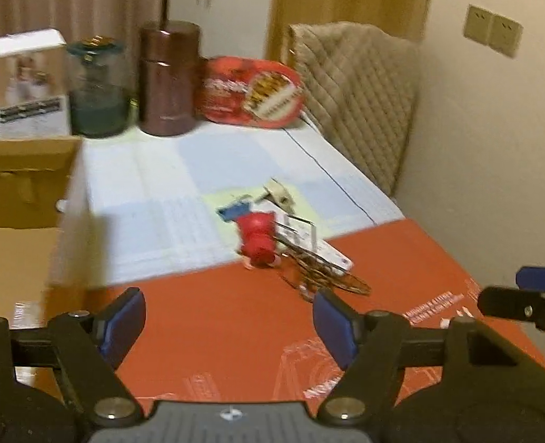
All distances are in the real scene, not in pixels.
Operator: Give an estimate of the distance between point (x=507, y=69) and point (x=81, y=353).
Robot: approximately 1032 mm
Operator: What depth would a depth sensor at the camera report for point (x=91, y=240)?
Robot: approximately 431 mm
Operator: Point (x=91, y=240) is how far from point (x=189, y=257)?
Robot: approximately 120 mm
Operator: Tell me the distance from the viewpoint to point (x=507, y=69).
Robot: approximately 791 mm
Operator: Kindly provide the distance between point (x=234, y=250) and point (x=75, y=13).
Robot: approximately 1265 mm
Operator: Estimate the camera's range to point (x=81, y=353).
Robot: approximately 75 mm
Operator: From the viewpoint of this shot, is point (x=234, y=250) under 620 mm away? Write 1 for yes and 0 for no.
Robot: 1
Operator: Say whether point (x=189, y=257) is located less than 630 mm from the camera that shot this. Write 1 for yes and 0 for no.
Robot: 1
